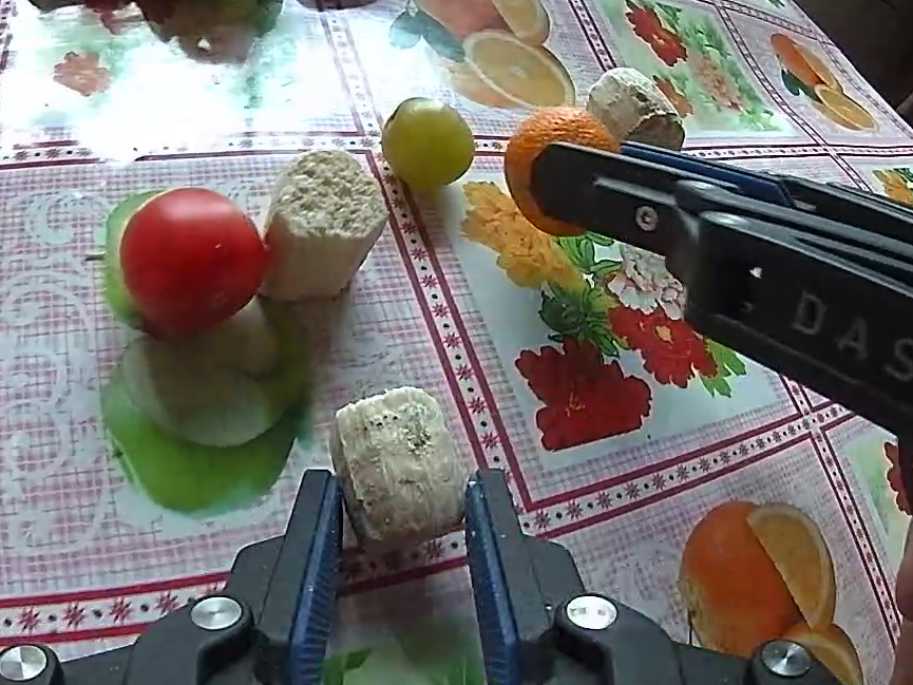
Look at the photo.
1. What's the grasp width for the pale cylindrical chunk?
About 0.9 in.
